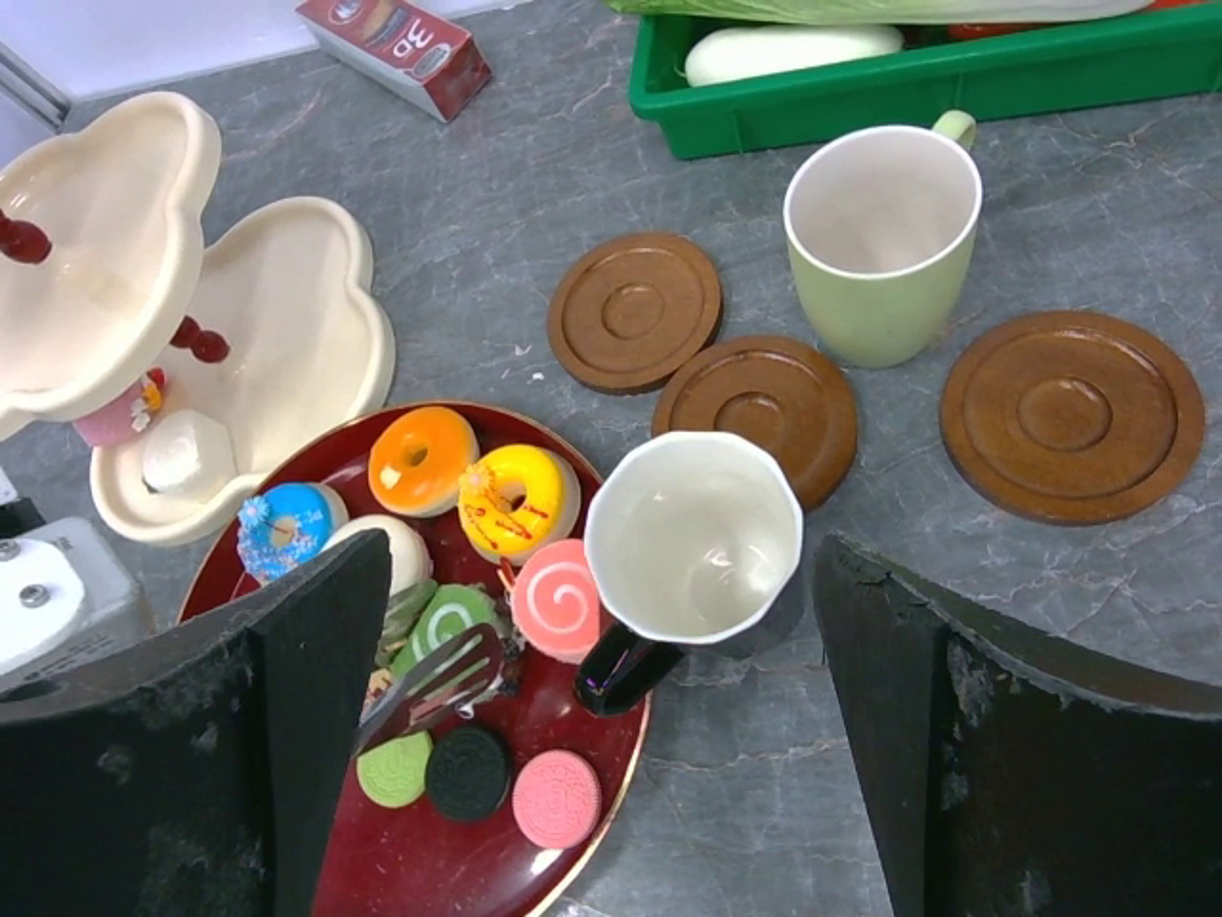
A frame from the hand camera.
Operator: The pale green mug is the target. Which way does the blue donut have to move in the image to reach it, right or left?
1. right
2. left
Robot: 1. right
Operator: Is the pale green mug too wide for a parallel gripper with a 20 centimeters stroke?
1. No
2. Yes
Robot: 1. No
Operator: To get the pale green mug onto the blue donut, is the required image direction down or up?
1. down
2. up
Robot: 1. down
